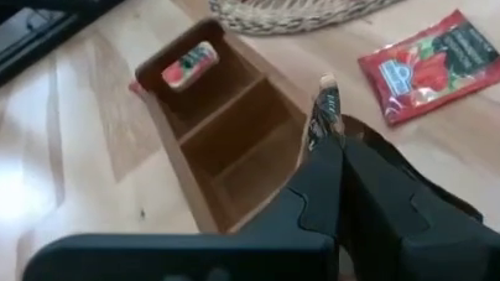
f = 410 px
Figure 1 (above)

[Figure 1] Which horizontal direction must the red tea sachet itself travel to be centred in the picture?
left
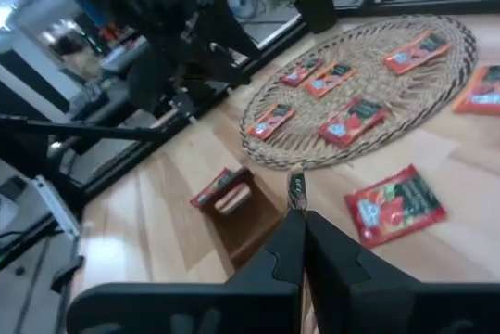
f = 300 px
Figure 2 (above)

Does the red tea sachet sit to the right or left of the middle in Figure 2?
right
